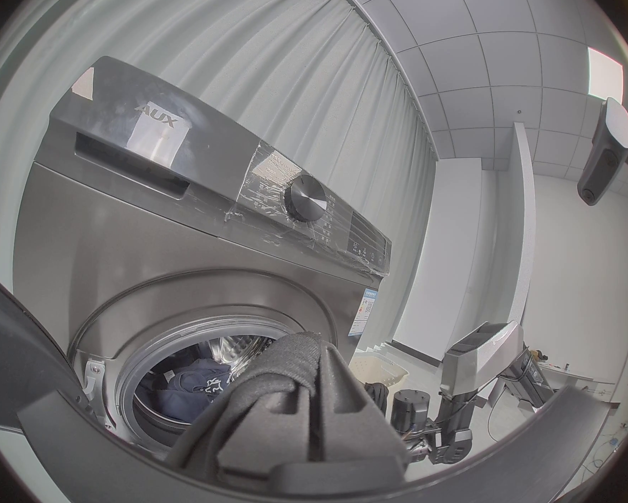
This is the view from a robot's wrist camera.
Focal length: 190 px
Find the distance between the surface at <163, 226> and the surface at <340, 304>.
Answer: About 301 mm, straight-line.
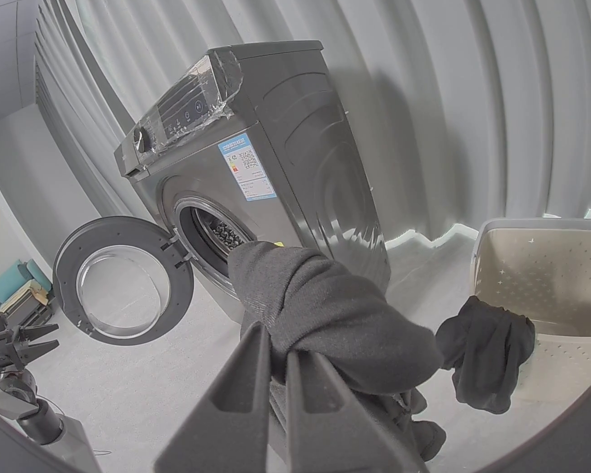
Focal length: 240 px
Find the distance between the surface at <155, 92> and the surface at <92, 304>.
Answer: About 1172 mm, straight-line.
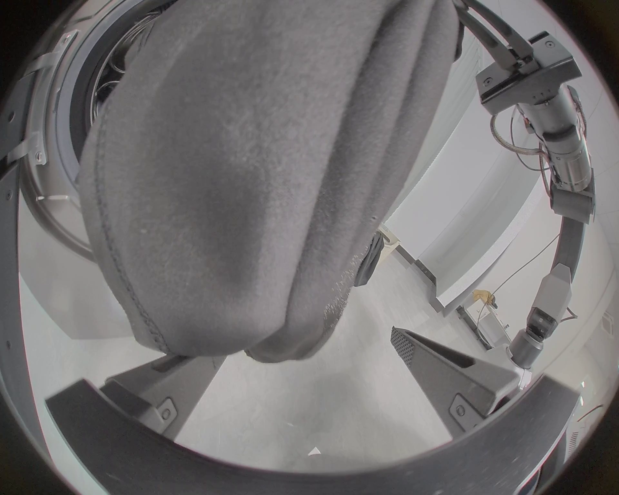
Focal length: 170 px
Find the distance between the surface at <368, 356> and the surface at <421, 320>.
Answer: About 797 mm, straight-line.
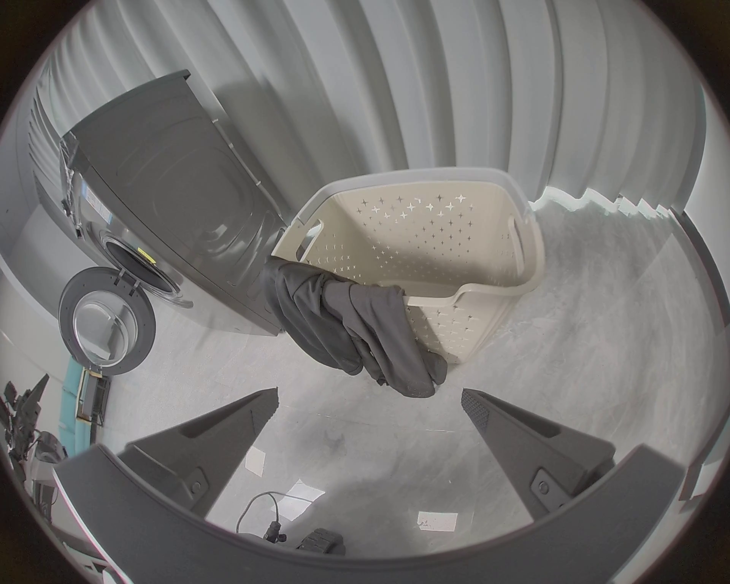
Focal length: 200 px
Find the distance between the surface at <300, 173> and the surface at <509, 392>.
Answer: About 1020 mm, straight-line.
